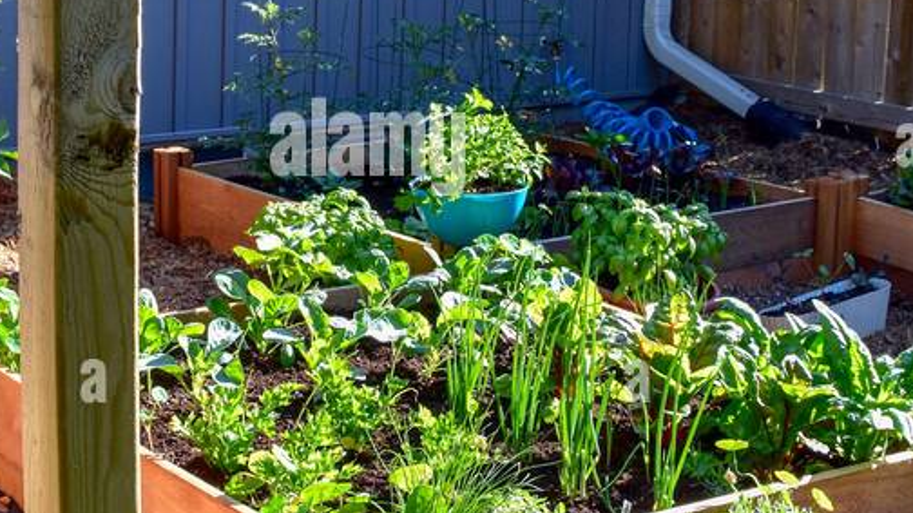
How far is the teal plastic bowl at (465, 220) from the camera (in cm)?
585.9
